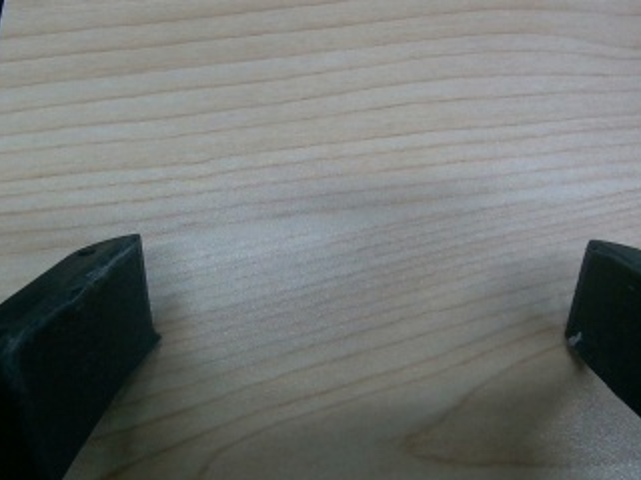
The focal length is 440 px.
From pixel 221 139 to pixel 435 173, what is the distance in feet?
0.22

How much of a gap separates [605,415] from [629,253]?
2.14 inches

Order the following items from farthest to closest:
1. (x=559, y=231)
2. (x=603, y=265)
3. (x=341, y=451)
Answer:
(x=559, y=231), (x=341, y=451), (x=603, y=265)

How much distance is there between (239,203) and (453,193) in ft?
0.21

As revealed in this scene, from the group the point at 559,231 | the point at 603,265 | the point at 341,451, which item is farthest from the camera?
the point at 559,231

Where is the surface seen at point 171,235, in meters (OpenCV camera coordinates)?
(-0.043, -0.001, 0.124)

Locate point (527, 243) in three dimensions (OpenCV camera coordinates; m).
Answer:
(0.062, 0.001, 0.129)

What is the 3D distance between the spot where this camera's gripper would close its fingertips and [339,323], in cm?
1.6

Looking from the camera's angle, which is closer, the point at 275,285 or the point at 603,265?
the point at 603,265

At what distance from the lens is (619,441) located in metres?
0.11

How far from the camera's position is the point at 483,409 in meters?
0.11

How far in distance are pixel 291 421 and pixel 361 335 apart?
0.092 ft

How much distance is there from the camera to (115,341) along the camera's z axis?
7.6 cm

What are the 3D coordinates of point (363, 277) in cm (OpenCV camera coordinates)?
(1.2, 1.0, 12.2)

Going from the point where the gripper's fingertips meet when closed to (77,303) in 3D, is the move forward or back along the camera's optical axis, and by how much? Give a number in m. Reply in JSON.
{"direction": "back", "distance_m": 0.047}

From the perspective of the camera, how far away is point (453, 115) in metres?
0.14

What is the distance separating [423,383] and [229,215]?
0.07 m

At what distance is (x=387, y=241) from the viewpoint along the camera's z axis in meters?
0.13

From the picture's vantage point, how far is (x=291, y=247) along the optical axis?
0.12 metres

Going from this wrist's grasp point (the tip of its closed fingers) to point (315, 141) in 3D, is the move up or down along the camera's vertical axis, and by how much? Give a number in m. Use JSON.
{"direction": "up", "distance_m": 0.039}

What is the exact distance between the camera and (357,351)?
0.376ft

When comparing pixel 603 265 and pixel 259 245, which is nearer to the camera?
pixel 603 265

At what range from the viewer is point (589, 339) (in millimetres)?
89

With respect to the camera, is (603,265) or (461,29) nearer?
(603,265)

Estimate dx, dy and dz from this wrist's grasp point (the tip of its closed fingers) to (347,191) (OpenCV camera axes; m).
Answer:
(-0.001, -0.022, 0.018)

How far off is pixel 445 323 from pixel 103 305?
0.09 metres

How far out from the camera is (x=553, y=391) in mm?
114
